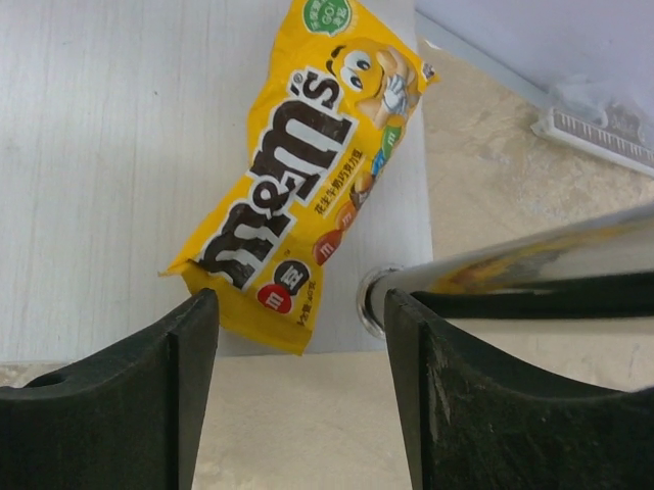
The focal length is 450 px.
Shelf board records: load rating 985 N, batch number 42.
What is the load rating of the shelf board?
The shelf board's load rating is 985 N.
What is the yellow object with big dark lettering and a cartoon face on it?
A packet of M&M's
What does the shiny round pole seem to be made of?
Polished metal
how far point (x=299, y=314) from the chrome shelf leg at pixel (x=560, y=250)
8.4 centimetres
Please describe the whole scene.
A bright yellow M&M's packet lies on a flat whitish surface, with a shiny metal pole standing beside it. Beyond the edge of the surface is a beige floor, with a pale slotted object at the upper right. Two dark gripper fingers reach in from the bottom of the view.
